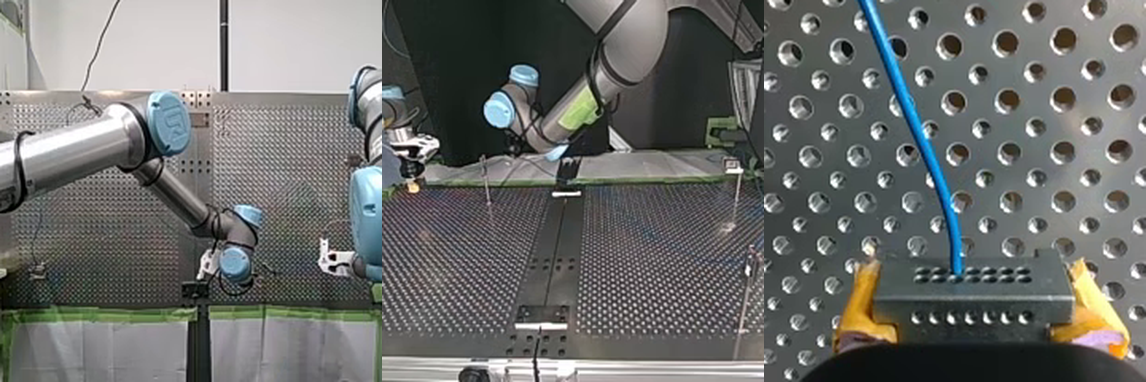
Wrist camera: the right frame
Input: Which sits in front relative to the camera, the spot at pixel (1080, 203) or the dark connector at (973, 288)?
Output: the dark connector at (973, 288)
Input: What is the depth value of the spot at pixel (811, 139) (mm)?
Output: 222 mm
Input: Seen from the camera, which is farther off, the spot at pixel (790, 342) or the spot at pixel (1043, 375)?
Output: the spot at pixel (790, 342)
